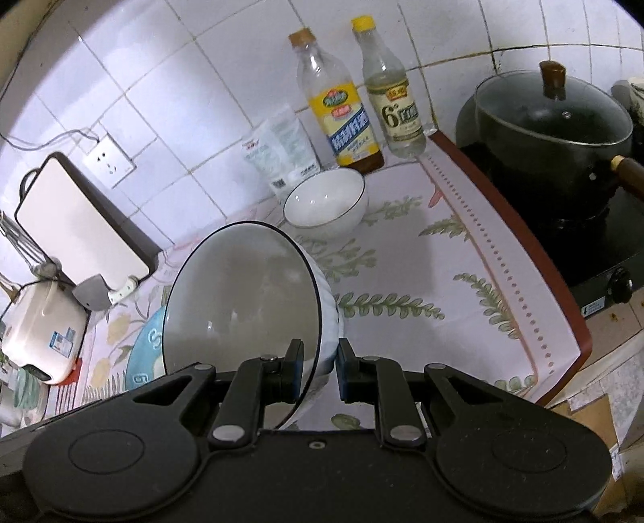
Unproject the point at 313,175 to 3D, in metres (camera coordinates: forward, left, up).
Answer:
(0.432, 0.004, 0.155)

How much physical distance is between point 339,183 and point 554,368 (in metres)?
0.36

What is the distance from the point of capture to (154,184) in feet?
1.66

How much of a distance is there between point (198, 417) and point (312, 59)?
1.466ft

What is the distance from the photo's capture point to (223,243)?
161 millimetres

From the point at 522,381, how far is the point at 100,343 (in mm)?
767

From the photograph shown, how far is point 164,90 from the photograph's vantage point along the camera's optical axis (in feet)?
1.22

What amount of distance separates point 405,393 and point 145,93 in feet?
1.78

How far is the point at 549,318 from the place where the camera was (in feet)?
0.74

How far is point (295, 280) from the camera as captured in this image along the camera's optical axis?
157 millimetres

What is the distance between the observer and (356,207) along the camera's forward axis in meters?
0.36

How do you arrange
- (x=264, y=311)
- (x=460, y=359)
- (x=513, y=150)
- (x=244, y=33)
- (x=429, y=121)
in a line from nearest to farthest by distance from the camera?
(x=264, y=311)
(x=460, y=359)
(x=513, y=150)
(x=244, y=33)
(x=429, y=121)

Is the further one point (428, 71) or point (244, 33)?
point (428, 71)

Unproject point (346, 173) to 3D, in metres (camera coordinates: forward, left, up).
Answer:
(0.404, -0.043, 0.149)

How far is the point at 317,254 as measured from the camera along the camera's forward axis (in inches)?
16.25

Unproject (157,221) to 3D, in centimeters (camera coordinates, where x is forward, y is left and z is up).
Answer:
(56.9, 33.4, 12.4)

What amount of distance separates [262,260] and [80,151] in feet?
1.78

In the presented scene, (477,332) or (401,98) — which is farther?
(401,98)

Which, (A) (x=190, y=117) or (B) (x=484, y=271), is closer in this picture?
(B) (x=484, y=271)

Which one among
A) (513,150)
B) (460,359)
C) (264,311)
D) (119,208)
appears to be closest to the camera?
(264,311)

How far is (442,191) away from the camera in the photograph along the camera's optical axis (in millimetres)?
383

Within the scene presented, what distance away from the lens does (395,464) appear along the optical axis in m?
0.05

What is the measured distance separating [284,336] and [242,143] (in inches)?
15.79
